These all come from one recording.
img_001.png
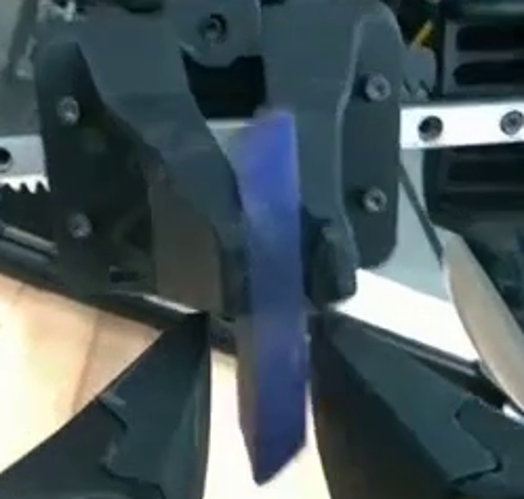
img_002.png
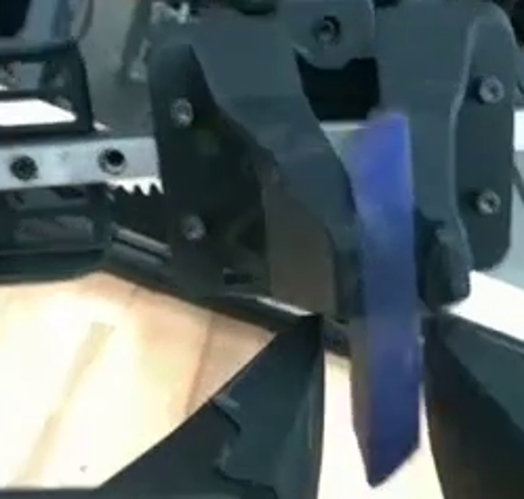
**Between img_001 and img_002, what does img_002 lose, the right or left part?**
right

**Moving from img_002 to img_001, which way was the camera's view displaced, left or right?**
right

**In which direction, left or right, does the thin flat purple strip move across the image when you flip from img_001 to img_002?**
right

